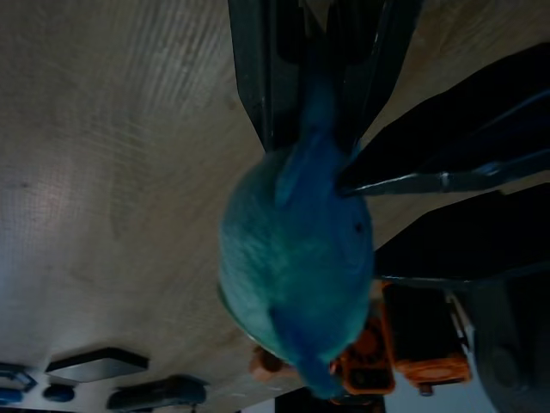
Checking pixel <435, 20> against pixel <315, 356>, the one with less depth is pixel <315, 356>.
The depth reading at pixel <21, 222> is 0.242 m.
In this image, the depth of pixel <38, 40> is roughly 0.146 m.
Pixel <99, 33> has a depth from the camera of 0.145 m.
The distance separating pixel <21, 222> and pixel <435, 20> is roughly 0.284 m.
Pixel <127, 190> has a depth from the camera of 0.221 m.
